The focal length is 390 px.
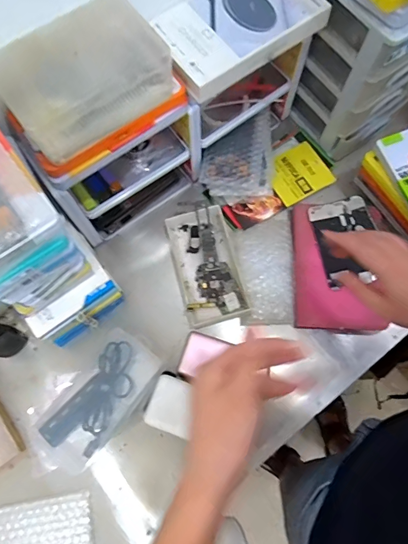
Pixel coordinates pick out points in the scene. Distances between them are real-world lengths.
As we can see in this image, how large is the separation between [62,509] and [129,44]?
0.581 m

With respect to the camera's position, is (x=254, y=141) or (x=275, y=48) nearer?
(x=275, y=48)

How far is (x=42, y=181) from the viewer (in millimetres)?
476

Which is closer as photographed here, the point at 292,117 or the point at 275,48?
the point at 275,48

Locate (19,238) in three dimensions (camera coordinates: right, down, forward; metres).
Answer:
(-0.158, -0.029, 0.337)

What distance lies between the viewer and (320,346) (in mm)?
592

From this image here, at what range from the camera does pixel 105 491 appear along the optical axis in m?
0.543

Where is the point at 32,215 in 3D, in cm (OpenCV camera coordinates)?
(-14.9, -4.9, 34.0)

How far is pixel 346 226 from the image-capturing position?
2.027ft

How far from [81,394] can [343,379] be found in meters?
0.381

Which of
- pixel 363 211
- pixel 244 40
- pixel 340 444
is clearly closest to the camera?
pixel 244 40

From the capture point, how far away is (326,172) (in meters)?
0.667

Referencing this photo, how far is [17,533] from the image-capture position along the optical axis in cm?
51.2

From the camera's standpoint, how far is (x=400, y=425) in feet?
1.436

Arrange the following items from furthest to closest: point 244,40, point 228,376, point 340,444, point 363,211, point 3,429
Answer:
1. point 340,444
2. point 363,211
3. point 3,429
4. point 244,40
5. point 228,376

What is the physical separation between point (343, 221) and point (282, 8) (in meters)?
0.311

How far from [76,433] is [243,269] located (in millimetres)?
340

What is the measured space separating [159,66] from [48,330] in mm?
349

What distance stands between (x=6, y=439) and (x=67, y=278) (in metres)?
0.262

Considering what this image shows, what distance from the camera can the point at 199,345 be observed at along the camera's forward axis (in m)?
0.584

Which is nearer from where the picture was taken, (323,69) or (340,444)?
(323,69)

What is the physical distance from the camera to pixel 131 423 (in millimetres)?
565

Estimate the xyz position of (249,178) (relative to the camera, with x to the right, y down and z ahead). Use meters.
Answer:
(0.071, -0.147, 0.607)
